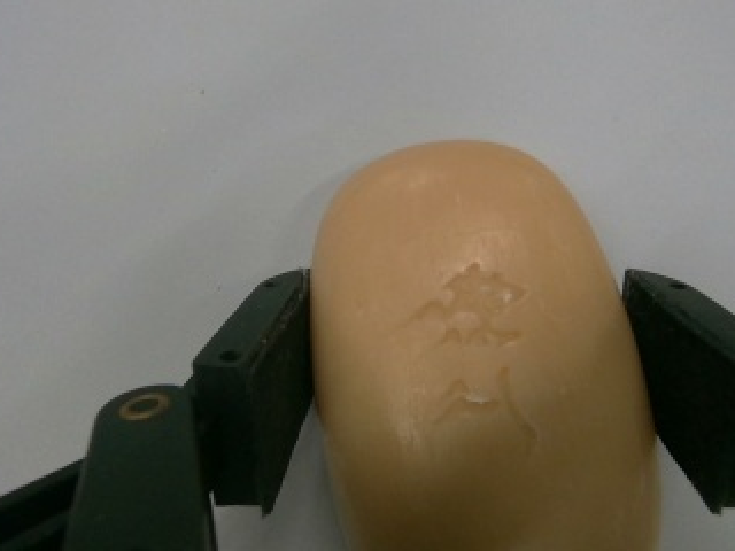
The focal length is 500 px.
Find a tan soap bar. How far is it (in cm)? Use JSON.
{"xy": [485, 402], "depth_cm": 7.1}
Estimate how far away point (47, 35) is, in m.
0.13
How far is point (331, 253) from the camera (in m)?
0.09
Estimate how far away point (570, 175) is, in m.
0.12
